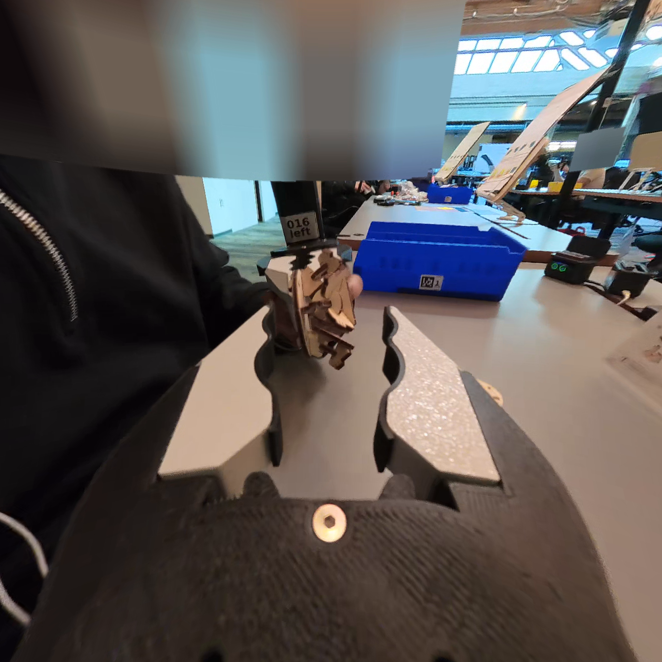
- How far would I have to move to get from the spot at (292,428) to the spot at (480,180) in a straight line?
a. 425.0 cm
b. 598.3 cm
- b
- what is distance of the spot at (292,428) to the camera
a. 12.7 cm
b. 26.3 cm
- b
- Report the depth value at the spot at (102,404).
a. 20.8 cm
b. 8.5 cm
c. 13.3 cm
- a
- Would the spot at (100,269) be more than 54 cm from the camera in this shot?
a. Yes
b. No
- b
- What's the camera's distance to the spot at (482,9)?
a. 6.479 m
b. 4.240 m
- b
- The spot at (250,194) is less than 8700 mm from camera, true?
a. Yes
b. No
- a
